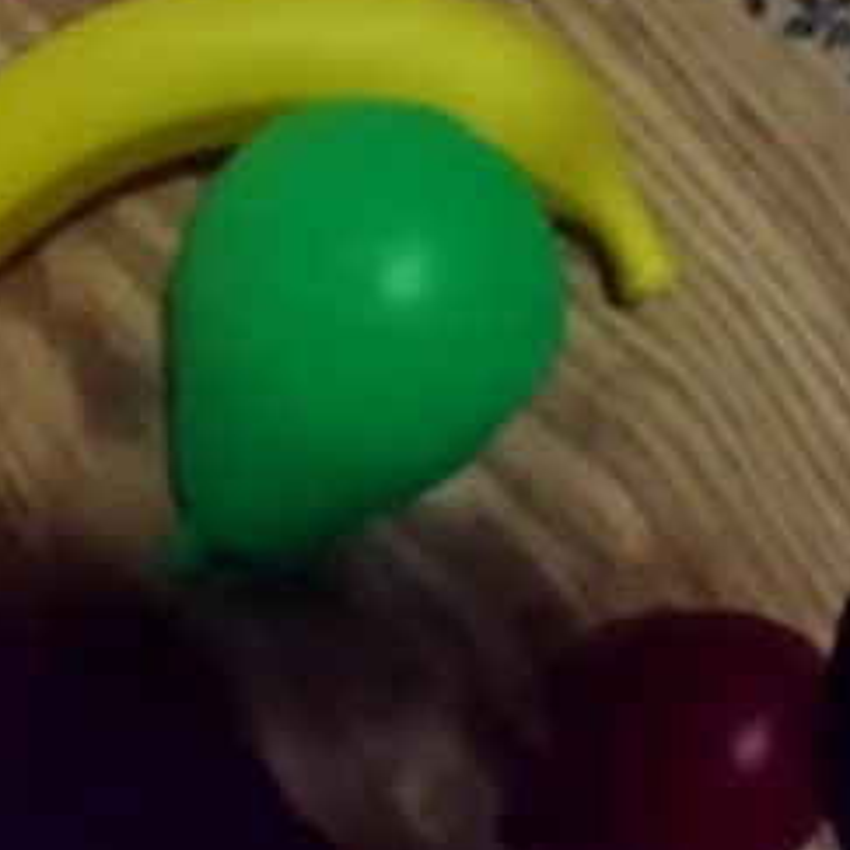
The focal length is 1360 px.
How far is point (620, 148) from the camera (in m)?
0.268
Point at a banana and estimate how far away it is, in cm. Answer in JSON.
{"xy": [236, 43], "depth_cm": 25.2}
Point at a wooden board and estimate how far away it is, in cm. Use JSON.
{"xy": [823, 428], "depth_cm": 26.5}
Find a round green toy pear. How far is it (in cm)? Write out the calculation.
Pixel: (369, 299)
Edges: (364, 103), (370, 519)
Apparent size = √((370 − 364)² + (519 − 103)²) = 416 px
Actual size ≈ 7.0 cm
Distance from the camera = focal length × actual size / apparent size = 1360 × 7.0 / 416 = 22.9 cm
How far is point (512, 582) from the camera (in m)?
0.265
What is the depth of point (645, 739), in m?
0.223
